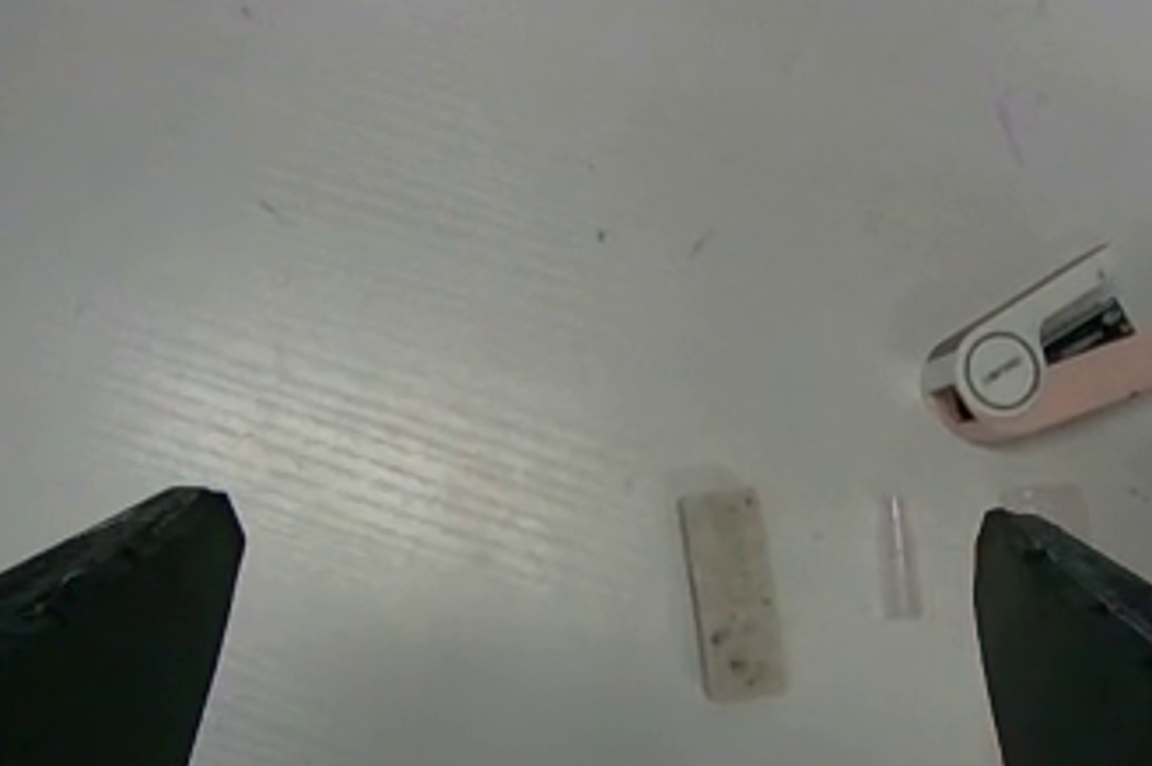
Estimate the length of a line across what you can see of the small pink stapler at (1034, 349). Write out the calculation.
Real size ≈ 3.6 cm
Edges: (1007, 305), (1076, 418)
Size in pixels = sqrt((1076 - 1007)^2 + (418 - 305)^2) = 132 px
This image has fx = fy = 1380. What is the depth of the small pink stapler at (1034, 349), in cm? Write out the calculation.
Distance from the camera = focal length * real size / size in pixels = 1380 * 3.6 / 132 = 37.6 cm
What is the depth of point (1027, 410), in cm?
36.4
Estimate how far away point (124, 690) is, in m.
0.123
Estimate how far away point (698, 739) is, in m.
0.363
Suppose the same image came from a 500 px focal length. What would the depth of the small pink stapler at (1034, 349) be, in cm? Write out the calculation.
Distance from the camera = focal length * real size / size in pixels = 500 * 3.6 / 132 = 13.6 cm
